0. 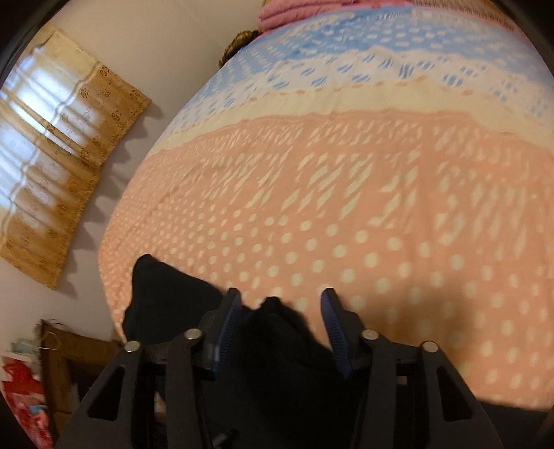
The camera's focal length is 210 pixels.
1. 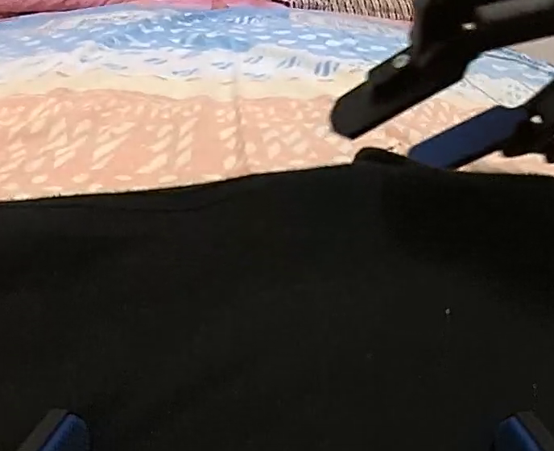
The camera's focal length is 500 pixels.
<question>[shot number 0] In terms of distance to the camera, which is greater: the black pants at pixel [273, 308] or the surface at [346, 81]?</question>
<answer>Probably the surface at [346, 81].</answer>
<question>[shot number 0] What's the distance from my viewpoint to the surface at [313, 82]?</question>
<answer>Depth: 10.7 inches.</answer>
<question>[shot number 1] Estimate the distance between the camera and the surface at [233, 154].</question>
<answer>The depth is 10.9 inches.</answer>
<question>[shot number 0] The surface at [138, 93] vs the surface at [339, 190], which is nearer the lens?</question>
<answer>The surface at [339, 190] is closer.</answer>
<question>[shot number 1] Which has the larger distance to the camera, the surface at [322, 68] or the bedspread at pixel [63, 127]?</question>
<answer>Probably the surface at [322, 68].</answer>
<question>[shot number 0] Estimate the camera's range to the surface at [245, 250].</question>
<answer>That's 7.9 inches.</answer>
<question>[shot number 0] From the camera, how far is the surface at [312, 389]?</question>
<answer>That's 4.2 inches.</answer>
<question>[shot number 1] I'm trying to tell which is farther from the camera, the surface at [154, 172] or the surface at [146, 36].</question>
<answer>The surface at [146, 36] lies farther out.</answer>
